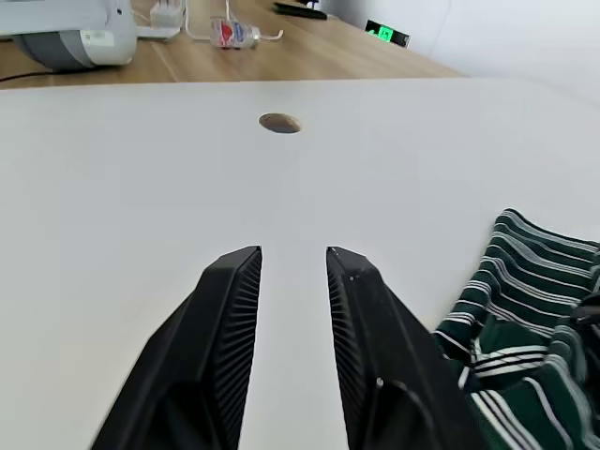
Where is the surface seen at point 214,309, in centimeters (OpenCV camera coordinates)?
(-1.9, 1.5, 6.2)

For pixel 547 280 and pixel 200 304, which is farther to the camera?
pixel 547 280

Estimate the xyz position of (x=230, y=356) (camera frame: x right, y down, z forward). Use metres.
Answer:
(-0.015, 0.025, 0.061)

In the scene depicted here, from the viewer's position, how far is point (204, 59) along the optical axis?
1.475 ft

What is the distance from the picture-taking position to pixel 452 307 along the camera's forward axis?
187mm

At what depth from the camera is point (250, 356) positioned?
0.07 metres

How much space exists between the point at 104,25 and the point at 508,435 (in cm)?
49.9

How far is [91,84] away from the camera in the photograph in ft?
1.09

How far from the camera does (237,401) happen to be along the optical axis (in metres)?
0.07

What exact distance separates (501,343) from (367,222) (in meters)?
0.12

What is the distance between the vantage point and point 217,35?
1.595 ft

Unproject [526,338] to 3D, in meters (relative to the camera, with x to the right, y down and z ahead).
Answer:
(0.137, 0.060, 0.173)

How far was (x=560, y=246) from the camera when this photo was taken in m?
0.24

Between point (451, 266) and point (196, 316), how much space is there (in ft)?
0.67

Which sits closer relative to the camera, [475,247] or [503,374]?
[503,374]

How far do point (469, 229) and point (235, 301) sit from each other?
247mm

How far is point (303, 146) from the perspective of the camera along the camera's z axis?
30.9 centimetres

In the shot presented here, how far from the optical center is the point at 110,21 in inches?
12.62

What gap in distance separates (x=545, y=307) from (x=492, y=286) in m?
0.04

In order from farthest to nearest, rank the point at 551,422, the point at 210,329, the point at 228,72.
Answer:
the point at 228,72, the point at 551,422, the point at 210,329

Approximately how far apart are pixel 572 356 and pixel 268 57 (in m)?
0.57

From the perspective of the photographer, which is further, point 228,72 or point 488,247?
point 228,72

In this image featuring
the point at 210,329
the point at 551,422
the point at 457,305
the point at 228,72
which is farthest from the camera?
the point at 228,72
